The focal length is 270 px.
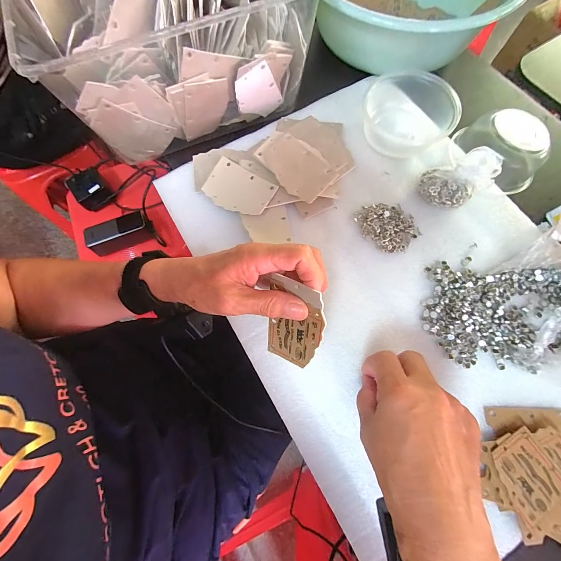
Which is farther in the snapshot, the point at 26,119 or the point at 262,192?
the point at 26,119

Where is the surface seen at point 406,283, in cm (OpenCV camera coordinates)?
(14.3, 0.3, 30.4)

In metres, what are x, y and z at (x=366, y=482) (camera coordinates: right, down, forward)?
(0.080, 0.189, 0.250)

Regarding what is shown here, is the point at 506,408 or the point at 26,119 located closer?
the point at 506,408

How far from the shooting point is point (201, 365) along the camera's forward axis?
0.39 meters

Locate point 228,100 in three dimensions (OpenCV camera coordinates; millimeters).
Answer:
(-66, -227, 337)

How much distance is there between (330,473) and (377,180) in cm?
33.4

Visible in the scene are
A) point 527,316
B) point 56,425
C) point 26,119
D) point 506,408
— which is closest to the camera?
point 56,425

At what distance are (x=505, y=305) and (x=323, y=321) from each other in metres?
0.23

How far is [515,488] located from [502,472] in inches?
0.57

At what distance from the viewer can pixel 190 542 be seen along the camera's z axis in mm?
297

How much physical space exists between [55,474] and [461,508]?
25.8 cm

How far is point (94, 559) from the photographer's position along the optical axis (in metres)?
0.17

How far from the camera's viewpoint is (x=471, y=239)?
1.046ft

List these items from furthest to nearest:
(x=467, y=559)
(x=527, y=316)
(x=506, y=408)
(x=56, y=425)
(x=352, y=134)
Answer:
1. (x=352, y=134)
2. (x=527, y=316)
3. (x=506, y=408)
4. (x=56, y=425)
5. (x=467, y=559)

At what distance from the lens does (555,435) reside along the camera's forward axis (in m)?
0.24

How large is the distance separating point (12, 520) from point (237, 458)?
0.25m

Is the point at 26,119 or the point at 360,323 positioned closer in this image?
the point at 360,323

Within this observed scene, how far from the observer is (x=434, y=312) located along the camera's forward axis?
0.29 m

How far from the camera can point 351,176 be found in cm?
34.2

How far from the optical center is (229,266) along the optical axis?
8.30 inches

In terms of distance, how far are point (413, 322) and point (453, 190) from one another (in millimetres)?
162

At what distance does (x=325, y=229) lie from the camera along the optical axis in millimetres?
327
